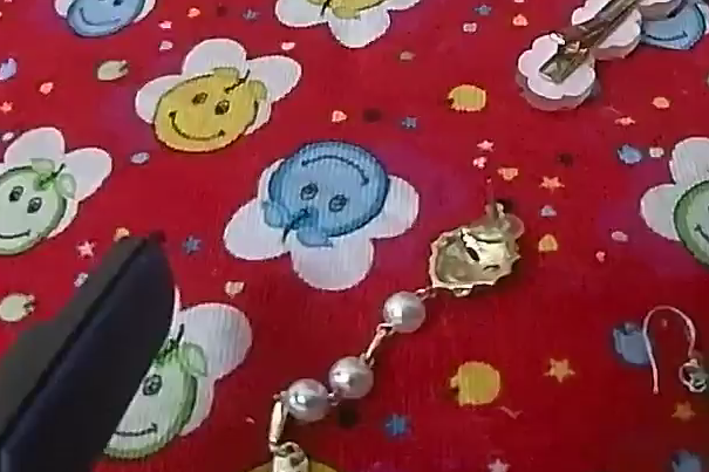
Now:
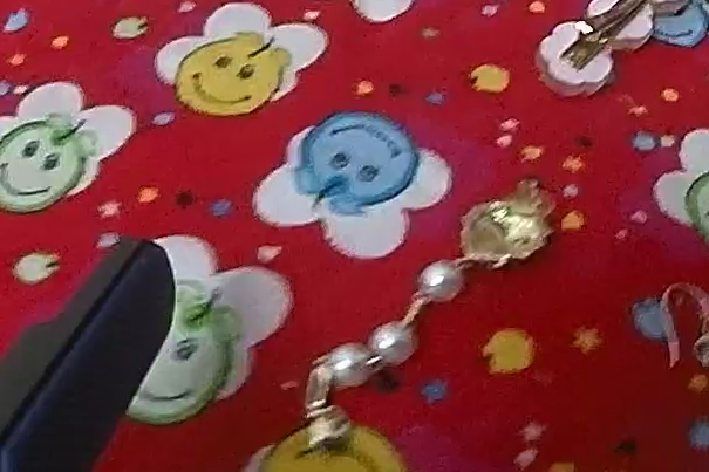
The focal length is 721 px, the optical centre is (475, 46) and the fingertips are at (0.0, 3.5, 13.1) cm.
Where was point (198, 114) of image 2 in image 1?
[173, 151]
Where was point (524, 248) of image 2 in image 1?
[492, 275]
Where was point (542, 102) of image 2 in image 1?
[521, 120]
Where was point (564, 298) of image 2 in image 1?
[536, 325]
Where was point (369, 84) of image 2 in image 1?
[343, 112]
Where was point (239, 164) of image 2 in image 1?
[211, 200]
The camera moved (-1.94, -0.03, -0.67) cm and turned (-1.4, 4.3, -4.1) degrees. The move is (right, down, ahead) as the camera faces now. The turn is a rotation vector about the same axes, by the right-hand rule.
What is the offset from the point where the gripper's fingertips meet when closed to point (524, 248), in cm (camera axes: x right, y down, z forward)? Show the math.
In image 1: (492, 275)
Lens distortion: small
Without the rotation = (492, 275) rotated by (1.4, -4.3, 4.1) degrees = (422, 255)
Parallax in x = 422 - 524 = -102 px
Pixels from centre = 422 - 475 = -53 px
Depth = (focal length × move right - pixels from centre × move ahead) / parallax = (721 × (-1.94) - (-53) × (-0.67)) / (-102) = (-1398.74 - 35.51) / (-102) = -1434.25 / (-102) = 14.1 cm
Right of the camera ≈ 1.0 cm
Down from the camera ≈ 4.1 cm
Offset = (right, down, depth) - fingertips = (1.0, 4.1, 14.1) - (0.0, 3.5, 13.1) = (1.0, 0.6, 1.0) cm
Between the fingers? maybe
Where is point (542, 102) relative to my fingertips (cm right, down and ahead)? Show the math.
In image 1: (521, 120)
Lens distortion: small
Without the rotation = (521, 120) rotated by (1.4, -4.3, 4.1) degrees = (462, 103)
Parallax in x = 462 - 542 = -80 px
Pixels from centre = 462 - 475 = -13 px
Depth = (focal length × move right - pixels from centre × move ahead) / parallax = (721 × (-1.94) - (-13) × (-0.67)) / (-80) = (-1398.74 - 8.71) / (-80) = -1407.45 / (-80) = 17.6 cm
Right of the camera = (x - centre x) × depth / focal length = (542 - 475) × 17.6 / 721 = 1.6 cm
Down from the camera = (y - centre y) × depth / focal length = (102 - 46) × 17.6 / 721 = 1.4 cm
Offset = (right, down, depth) - fingertips = (1.6, 1.4, 17.6) - (0.0, 3.5, 13.1) = (1.6, -2.1, 4.5) cm
Between the fingers? no
